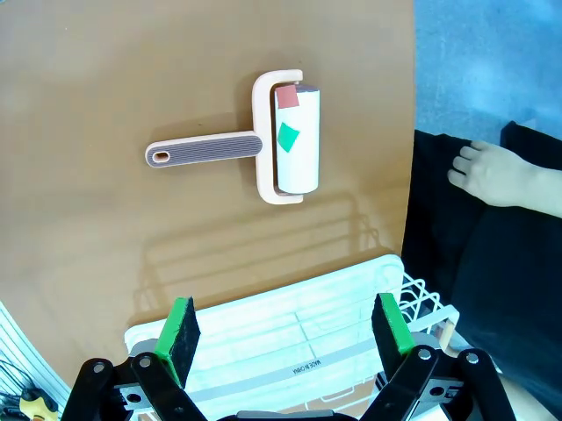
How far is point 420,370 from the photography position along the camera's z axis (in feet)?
0.290

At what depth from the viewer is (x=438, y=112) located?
1.391 m

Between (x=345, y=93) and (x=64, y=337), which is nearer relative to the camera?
(x=345, y=93)

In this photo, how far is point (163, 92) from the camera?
0.275 m

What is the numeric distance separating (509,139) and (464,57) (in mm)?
631

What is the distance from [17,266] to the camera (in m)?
0.297

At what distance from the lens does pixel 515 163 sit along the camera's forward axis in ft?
1.312

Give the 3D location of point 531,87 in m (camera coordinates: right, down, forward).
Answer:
(1.651, -0.843, 1.500)

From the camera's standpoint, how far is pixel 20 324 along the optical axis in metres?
0.330

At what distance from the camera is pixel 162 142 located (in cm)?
27.8

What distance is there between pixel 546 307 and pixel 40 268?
67.6cm

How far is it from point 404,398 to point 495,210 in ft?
1.619

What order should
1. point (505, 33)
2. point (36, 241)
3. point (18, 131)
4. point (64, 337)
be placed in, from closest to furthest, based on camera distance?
point (18, 131) → point (36, 241) → point (64, 337) → point (505, 33)

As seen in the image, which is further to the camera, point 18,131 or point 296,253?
point 296,253

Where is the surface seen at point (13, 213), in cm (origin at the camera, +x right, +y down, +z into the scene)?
(-30.4, -0.2, 27.2)

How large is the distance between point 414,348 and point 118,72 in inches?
12.21

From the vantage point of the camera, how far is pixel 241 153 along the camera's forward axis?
294mm

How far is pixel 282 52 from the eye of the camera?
288 mm

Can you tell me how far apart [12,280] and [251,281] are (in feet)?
1.070

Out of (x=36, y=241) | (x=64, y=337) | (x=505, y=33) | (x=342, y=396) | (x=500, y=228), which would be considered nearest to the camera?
(x=36, y=241)

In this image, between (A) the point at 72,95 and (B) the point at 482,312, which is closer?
(A) the point at 72,95

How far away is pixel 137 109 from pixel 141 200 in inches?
3.80

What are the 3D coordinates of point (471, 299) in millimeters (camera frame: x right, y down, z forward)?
(326, 144, 465)
